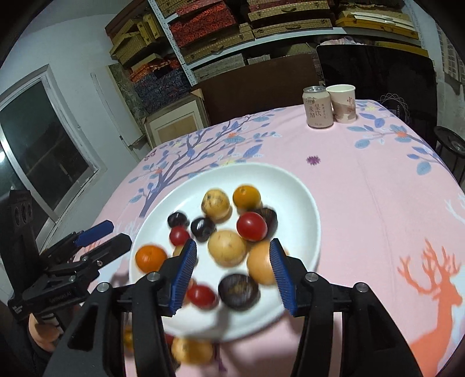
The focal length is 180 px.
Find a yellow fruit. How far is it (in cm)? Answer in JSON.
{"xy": [227, 247], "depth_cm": 18.2}
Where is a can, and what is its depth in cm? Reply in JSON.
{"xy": [317, 107], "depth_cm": 31.9}
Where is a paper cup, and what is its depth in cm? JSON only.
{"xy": [343, 102], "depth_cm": 29.7}
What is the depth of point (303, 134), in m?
0.36
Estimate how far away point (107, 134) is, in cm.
115.1
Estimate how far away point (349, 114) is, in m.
0.31
